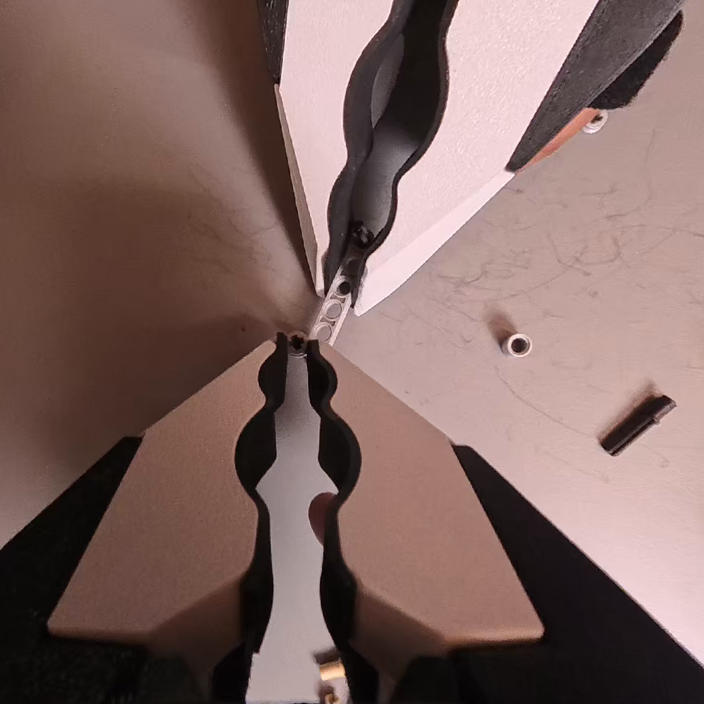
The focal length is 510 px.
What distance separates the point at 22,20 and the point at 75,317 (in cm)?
11.4

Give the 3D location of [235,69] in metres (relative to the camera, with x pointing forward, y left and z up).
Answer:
(0.186, 0.042, 0.099)

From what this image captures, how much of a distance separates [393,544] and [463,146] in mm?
94

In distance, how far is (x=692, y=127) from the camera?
17.6 centimetres

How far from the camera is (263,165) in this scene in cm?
18.3

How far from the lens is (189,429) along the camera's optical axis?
9.4cm

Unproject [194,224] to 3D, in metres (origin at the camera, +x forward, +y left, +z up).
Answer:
(0.183, 0.058, 0.045)

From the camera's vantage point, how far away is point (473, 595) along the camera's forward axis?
0.222 feet

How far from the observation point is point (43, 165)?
187 mm

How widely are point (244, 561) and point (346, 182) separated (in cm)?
10.9

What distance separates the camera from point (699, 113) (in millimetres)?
176

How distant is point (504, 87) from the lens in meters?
0.118

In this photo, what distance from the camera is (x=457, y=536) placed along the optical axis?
7.7cm
